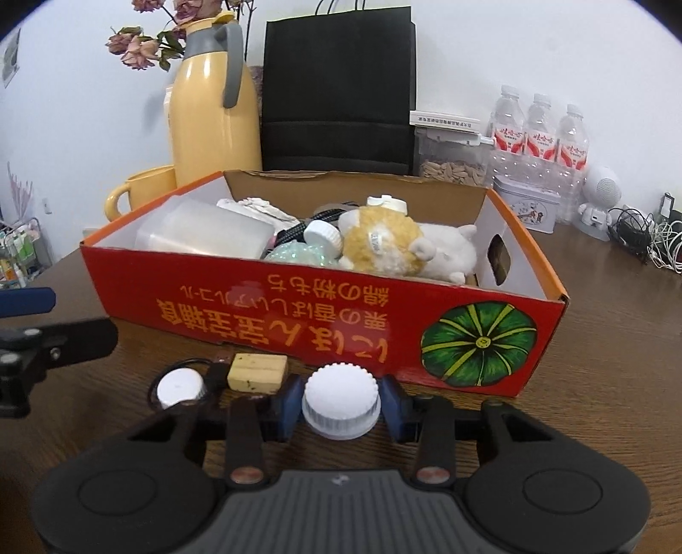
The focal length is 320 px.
Prompt: Give me the depth of the point at (448, 451). (Unit: cm)
Response: About 6.4cm.

Prompt: Give me the depth of the point at (337, 502). (Unit: cm)
Response: About 4.9cm.

Prompt: Give me the depth of the point at (309, 311). (Unit: cm)
Response: About 15.9cm.

Prompt: Give me the depth of the point at (380, 447). (Unit: cm)
Response: About 14.0cm.

